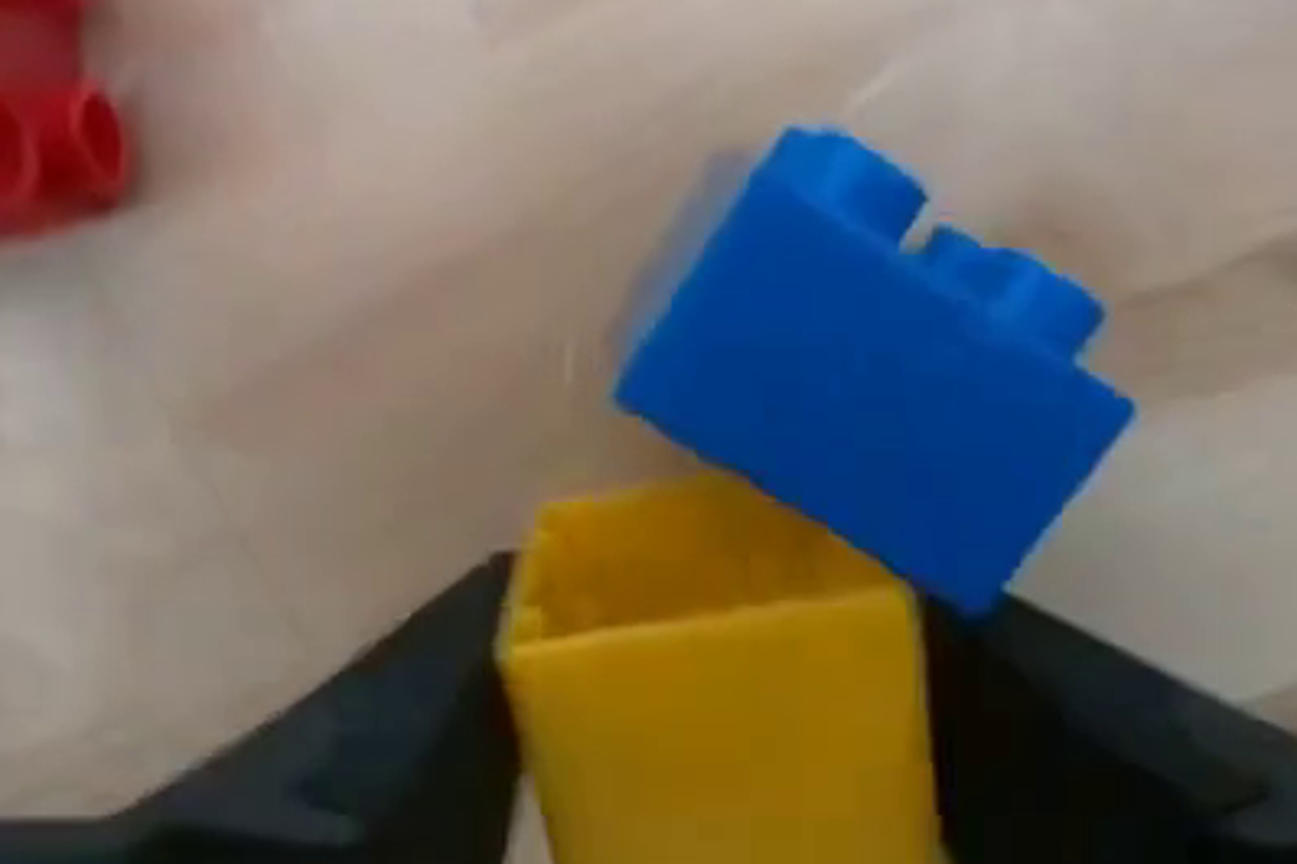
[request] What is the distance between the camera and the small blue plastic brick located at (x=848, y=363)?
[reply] about 7.1 cm
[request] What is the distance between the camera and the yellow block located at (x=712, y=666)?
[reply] about 7.8 cm
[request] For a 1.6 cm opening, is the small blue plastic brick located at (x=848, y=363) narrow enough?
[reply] no
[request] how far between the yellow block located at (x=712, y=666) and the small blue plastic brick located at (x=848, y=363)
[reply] about 2.5 cm
